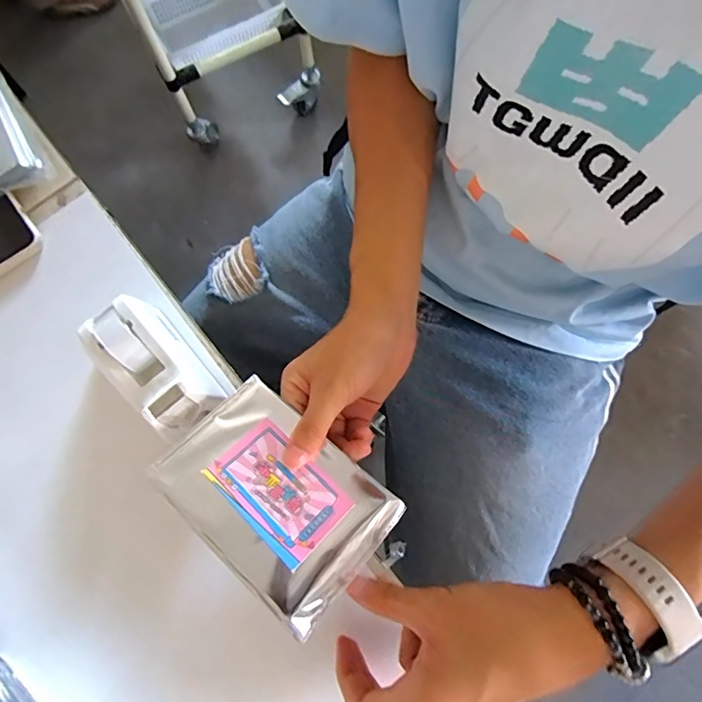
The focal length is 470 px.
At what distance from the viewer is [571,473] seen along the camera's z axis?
0.438 meters

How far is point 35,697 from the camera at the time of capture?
1.069ft

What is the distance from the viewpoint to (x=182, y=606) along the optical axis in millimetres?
342

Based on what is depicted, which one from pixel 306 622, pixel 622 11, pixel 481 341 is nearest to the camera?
pixel 622 11

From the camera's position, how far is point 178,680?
32.9 centimetres

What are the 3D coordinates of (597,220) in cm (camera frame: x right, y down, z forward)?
(15.2, -8.1, 29.3)

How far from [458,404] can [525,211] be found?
0.177 metres

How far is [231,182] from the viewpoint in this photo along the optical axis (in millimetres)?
1308

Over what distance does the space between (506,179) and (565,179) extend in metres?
0.040

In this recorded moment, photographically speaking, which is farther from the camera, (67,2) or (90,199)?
(67,2)

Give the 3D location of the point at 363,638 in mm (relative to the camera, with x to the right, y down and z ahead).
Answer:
(9, 198, 326)

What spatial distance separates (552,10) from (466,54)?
0.068 meters

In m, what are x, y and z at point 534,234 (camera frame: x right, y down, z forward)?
(0.124, -0.079, 0.320)

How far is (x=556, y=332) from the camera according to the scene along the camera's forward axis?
16.26 inches

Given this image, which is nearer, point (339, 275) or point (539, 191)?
point (539, 191)

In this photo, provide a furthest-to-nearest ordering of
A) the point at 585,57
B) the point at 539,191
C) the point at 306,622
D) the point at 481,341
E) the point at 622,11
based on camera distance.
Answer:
the point at 481,341 → the point at 539,191 → the point at 306,622 → the point at 585,57 → the point at 622,11

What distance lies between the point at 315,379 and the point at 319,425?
0.031 m

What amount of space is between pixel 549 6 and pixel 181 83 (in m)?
1.124

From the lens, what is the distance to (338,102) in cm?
127.6

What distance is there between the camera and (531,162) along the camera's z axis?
301mm

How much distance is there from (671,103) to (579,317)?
0.191 meters

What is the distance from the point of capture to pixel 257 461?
312 mm

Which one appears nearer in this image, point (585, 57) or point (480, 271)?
point (585, 57)
